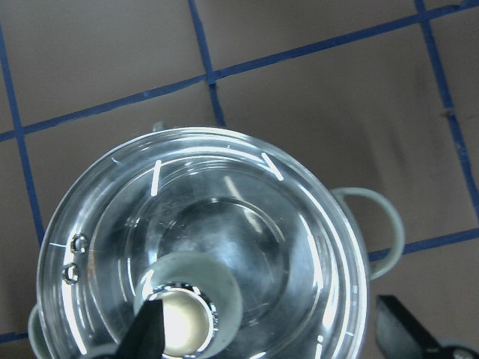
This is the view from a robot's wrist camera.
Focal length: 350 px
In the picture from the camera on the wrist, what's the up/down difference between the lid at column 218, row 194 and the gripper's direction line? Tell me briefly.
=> Roughly 2.4 cm up.
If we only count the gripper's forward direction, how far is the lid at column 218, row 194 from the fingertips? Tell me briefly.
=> 18.1 cm more.
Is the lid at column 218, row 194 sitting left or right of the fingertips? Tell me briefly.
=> Left, that's it.
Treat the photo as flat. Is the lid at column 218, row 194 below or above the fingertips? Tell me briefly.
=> The lid at column 218, row 194 appears above the fingertips in the photo.
